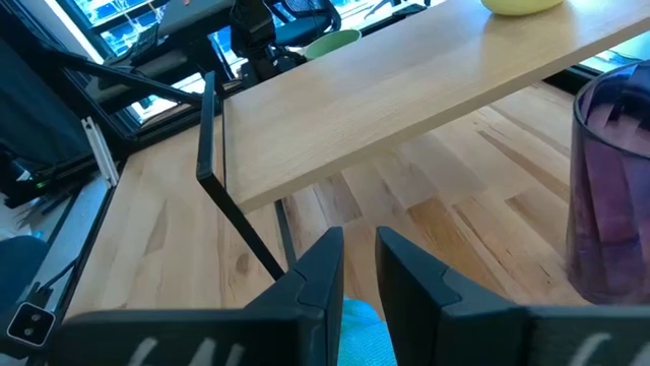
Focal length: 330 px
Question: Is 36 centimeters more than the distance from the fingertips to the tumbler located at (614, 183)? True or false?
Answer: true

